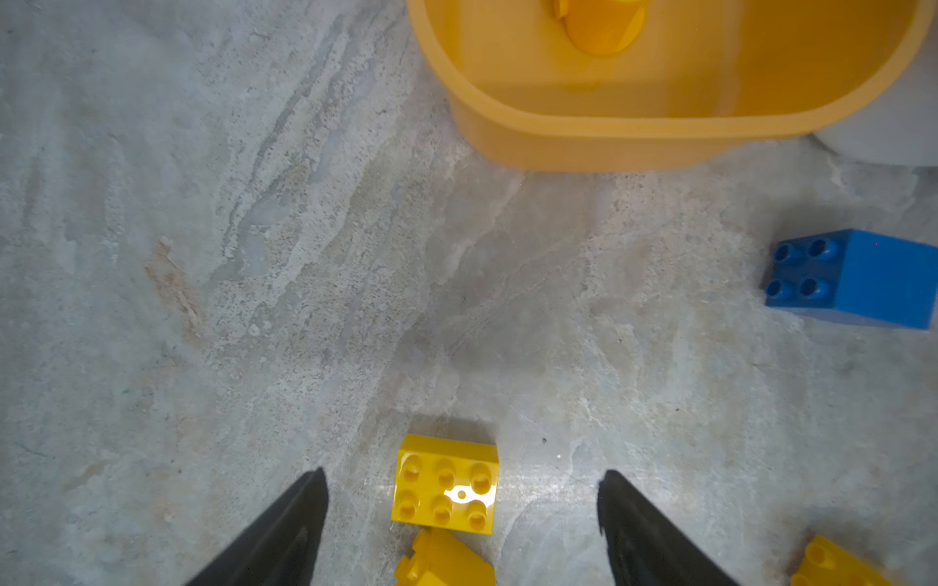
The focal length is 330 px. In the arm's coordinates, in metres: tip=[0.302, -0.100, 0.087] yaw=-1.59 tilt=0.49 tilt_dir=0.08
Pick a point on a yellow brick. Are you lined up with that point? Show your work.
Yellow brick: pixel (447, 472)
Spot straight below the gripper: (466, 409)
Offset right in the image ≈ -0.009 m
Offset up in the image ≈ -0.023 m
Image right, in the arm's axes = (cos(yaw), sin(yaw)) = (cos(-1.59), sin(-1.59)) = (-0.019, -1.000)
Image up, in the arm's axes = (-sin(yaw), cos(yaw)) = (1.000, -0.019)
Move = offset right × image right + offset up × image up = -0.009 × (-0.019, -1.000) + (-0.023) × (1.000, -0.019) = (-0.023, 0.009) m
Target = tip + move = (0.302, -0.100) + (-0.023, 0.009) = (0.279, -0.091) m
Length of the move = √((-0.023)² + 0.009²) = 0.025 m
Lined up (within 0.02 m)? 0.025 ≥ 0.02, so no
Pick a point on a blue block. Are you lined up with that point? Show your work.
Blue block: pixel (819, 279)
Spot straight below the gripper: (466, 409)
Offset right in the image ≈ 0.151 m
Offset up in the image ≈ 0.060 m
Image right, in the arm's axes = (cos(yaw), sin(yaw)) = (cos(-1.59), sin(-1.59)) = (-0.019, -1.000)
Image up, in the arm's axes = (-sin(yaw), cos(yaw)) = (1.000, -0.019)
Move = offset right × image right + offset up × image up = 0.151 × (-0.019, -1.000) + 0.060 × (1.000, -0.019) = (0.057, -0.152) m
Target = tip + move = (0.302, -0.100) + (0.057, -0.152) = (0.359, -0.252) m
Length of the move = √(0.057² + (-0.152)²) = 0.162 m
Lined up (within 0.02 m)? 0.162 ≥ 0.02, so no
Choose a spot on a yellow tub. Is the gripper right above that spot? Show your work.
Yellow tub: pixel (731, 72)
Spot straight below the gripper: (466, 409)
Offset right in the image ≈ 0.128 m
Offset up in the image ≈ 0.154 m
Image right, in the arm's axes = (cos(yaw), sin(yaw)) = (cos(-1.59), sin(-1.59)) = (-0.019, -1.000)
Image up, in the arm's axes = (-sin(yaw), cos(yaw)) = (1.000, -0.019)
Move = offset right × image right + offset up × image up = 0.128 × (-0.019, -1.000) + 0.154 × (1.000, -0.019) = (0.152, -0.131) m
Target = tip + move = (0.302, -0.100) + (0.152, -0.131) = (0.454, -0.231) m
Length of the move = √(0.152² + (-0.131)²) = 0.201 m
Lined up (within 0.02 m)? 0.201 ≥ 0.02, so no
